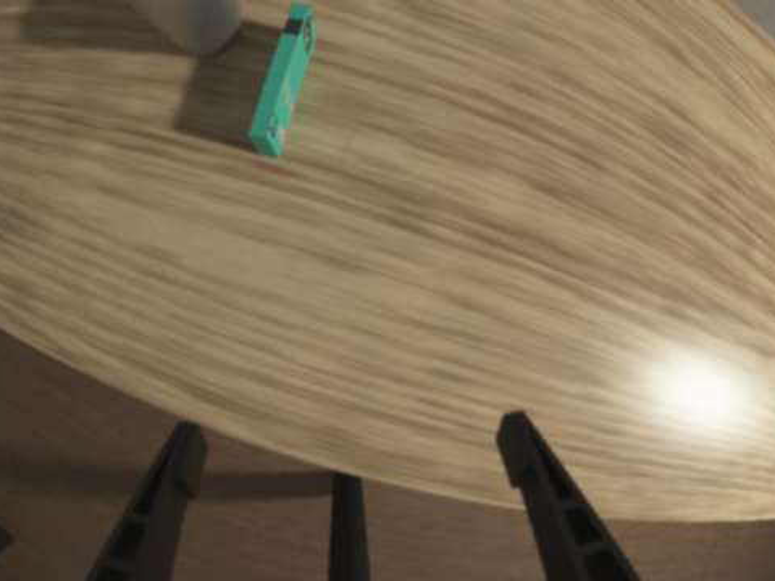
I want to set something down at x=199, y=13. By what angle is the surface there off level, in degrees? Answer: ~83 degrees
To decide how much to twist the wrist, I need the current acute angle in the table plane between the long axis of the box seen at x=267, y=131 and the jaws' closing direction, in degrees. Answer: ~75 degrees
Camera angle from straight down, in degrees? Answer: ~6 degrees
